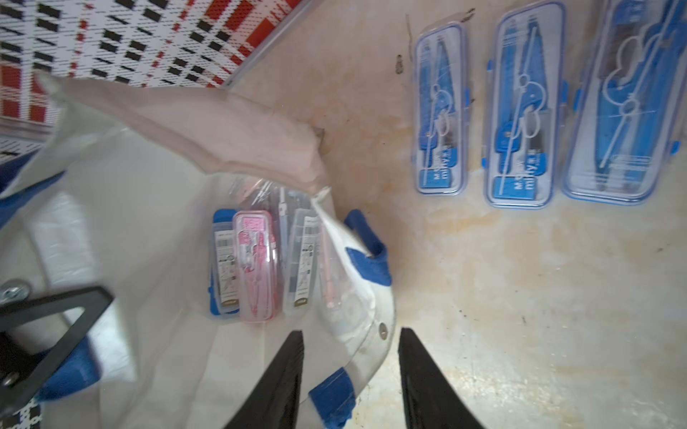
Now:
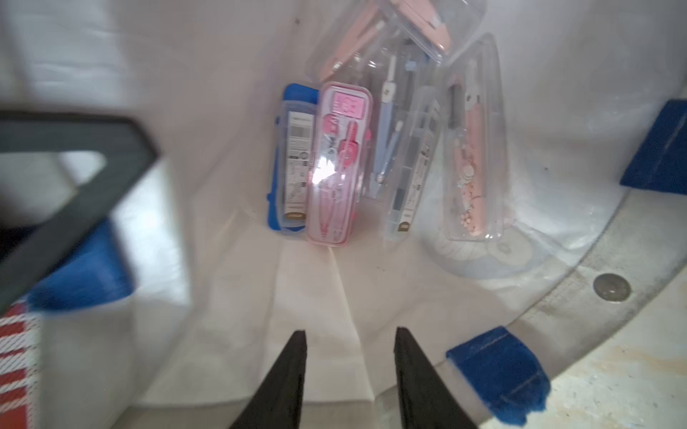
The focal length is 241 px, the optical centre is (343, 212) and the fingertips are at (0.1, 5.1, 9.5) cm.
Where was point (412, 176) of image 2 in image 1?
[299, 267]
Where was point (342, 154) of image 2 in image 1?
[256, 255]
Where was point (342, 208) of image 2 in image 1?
[264, 292]
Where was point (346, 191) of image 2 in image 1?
[264, 279]
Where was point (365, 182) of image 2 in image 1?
[278, 270]
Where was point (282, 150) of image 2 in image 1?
[214, 256]
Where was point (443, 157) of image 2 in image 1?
[321, 249]
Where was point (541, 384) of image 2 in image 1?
[350, 401]
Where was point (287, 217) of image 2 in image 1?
[223, 305]
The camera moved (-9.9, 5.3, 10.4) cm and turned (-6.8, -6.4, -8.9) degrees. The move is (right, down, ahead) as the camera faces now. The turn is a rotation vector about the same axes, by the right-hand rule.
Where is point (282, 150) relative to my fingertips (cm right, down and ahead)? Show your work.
Match in image 1: (214, 256)
Lens distortion: small, but non-square pixels can throw off triangulation
Depth by eye ≈ 23.6 cm
Right of the camera ≈ -6.0 cm
Down from the camera ≈ -5.6 cm
From the fingertips = (right, down, depth) - fingertips = (-6.0, -5.6, 23.6) - (0.1, 5.1, 9.5) = (-6.1, -10.7, 14.1) cm
Would the fingertips close on that exact spot? no
